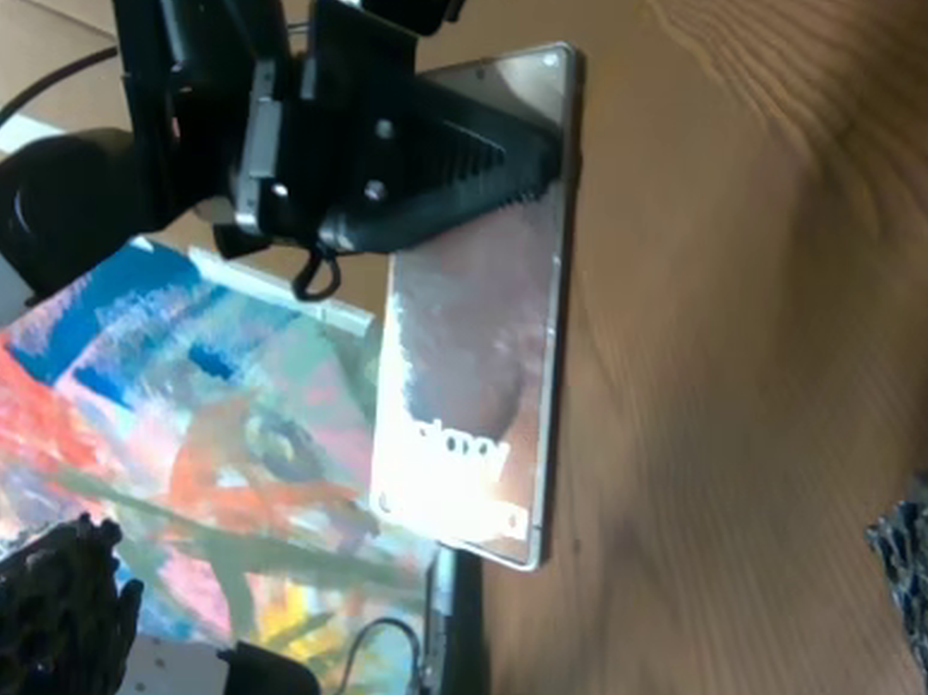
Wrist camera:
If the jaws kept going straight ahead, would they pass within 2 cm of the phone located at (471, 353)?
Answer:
Nope
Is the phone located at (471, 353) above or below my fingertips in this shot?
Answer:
Above
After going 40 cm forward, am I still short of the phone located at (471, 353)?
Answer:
Nope
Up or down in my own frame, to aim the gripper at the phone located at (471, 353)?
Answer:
Down
